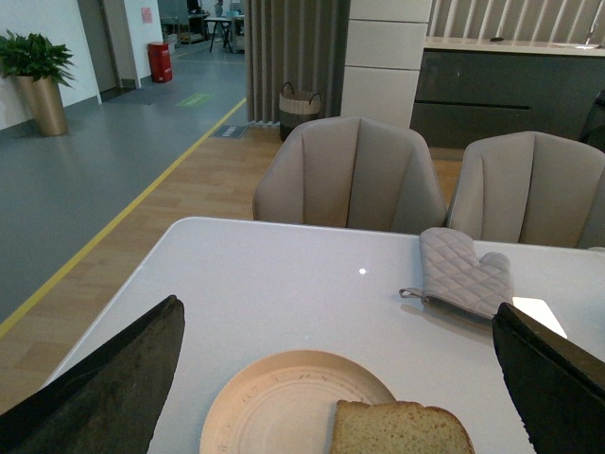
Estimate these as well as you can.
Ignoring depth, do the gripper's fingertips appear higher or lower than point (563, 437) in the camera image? The gripper's fingertips are higher in the camera image.
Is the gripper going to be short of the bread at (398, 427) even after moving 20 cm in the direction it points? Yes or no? no
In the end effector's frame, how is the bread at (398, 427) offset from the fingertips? It's 0.091 m right, 0.301 m down and 0.158 m forward in the gripper's frame.
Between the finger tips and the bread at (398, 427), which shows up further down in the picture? The bread at (398, 427) is further down in the picture.
